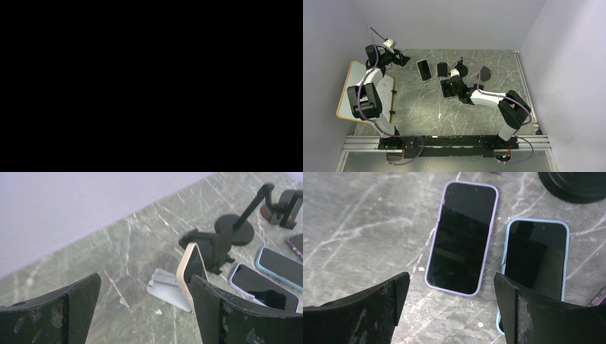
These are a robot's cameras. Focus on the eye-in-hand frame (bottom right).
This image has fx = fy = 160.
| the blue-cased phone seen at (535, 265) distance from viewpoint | 0.193 m. |
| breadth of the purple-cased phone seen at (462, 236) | 0.076 m. |
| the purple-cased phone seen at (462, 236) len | 0.151 m. |
